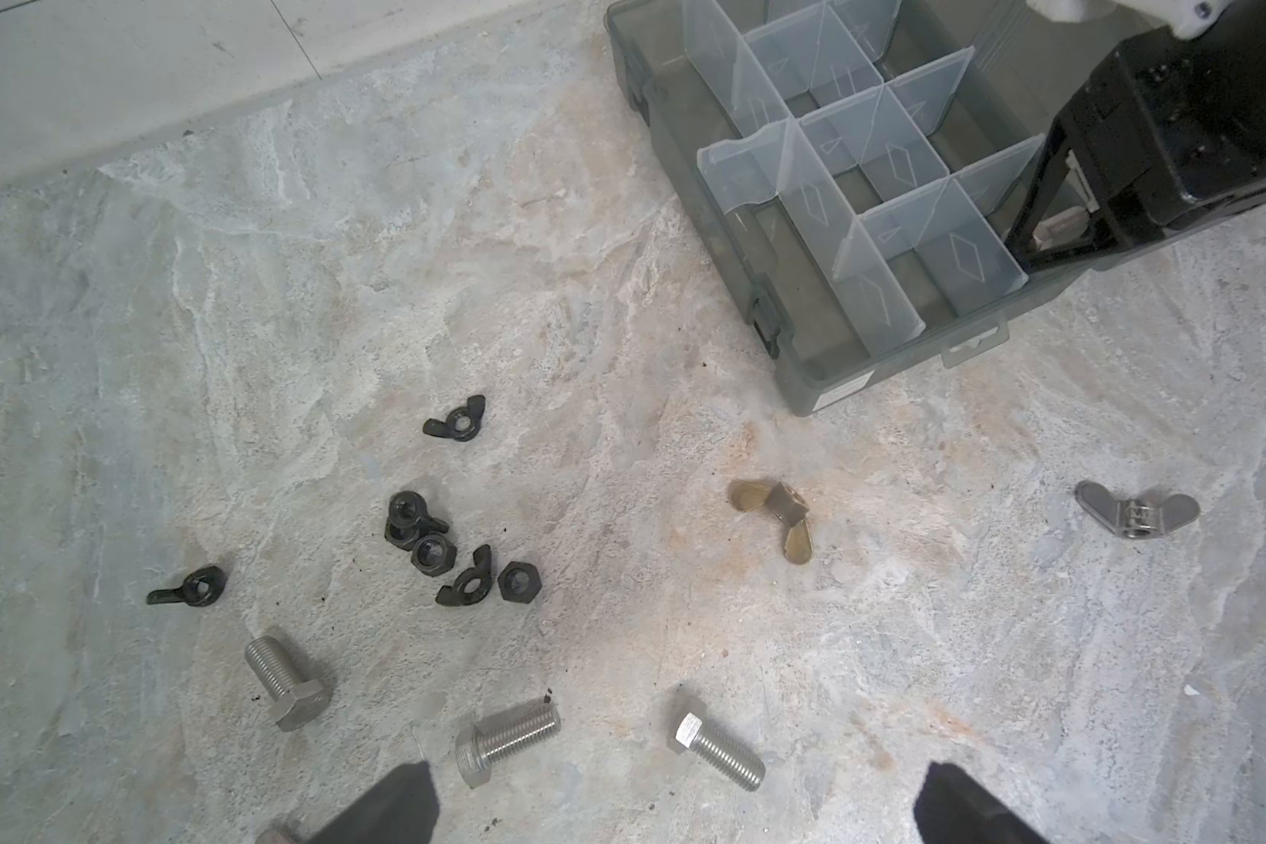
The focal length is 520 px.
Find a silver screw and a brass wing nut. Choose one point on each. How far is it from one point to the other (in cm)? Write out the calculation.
Silver screw: at (302, 699), depth ≈ 26.5 cm
Brass wing nut: at (750, 496), depth ≈ 29.8 cm
Gap in the image plane ≈ 25.2 cm
Depth gap = 29.8 − 26.5 = 3.3 cm
Distance = √(gap in the image plane² + depth gap²) = √(25.2² + 3.3²) = 25.4 cm
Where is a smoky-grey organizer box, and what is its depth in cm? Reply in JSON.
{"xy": [811, 261], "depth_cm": 34.7}
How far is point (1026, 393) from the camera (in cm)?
32.2
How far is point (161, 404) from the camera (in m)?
0.327
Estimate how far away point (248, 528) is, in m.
0.306
